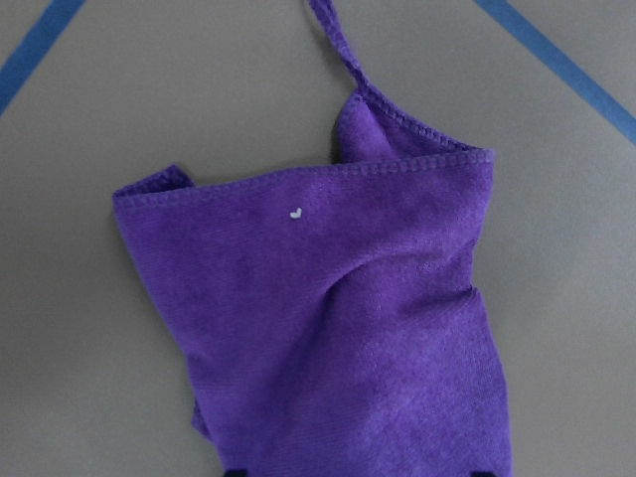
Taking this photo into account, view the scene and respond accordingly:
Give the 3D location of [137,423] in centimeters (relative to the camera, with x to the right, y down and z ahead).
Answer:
(-7.9, 8.1, 19.9)

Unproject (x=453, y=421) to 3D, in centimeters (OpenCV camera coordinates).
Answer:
(5.2, 7.2, 17.8)

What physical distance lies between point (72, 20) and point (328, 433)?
0.188 m

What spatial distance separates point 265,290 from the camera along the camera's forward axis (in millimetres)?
175

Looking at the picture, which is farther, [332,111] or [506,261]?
[506,261]

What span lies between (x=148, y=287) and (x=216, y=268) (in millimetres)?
27

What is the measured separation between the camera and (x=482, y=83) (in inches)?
8.47

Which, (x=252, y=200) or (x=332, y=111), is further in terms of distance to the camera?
(x=332, y=111)

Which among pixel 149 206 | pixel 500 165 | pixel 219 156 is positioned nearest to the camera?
pixel 149 206

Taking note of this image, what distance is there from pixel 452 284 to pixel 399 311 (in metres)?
0.029

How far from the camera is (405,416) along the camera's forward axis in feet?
0.550

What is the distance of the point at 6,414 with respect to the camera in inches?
7.45

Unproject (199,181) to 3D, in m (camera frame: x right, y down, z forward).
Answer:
(-0.051, -0.024, 0.196)

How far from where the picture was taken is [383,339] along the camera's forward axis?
165 mm

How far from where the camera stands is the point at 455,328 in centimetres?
17.8

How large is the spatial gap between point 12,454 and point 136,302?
81 mm

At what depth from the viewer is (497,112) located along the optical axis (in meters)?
0.218

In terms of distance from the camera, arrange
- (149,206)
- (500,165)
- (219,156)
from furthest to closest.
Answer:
(500,165)
(219,156)
(149,206)

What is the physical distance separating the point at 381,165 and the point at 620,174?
5.39 inches

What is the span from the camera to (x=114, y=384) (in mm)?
196

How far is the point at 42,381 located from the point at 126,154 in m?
0.101

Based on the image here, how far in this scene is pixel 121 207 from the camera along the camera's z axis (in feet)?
0.559

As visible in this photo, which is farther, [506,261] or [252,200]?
[506,261]
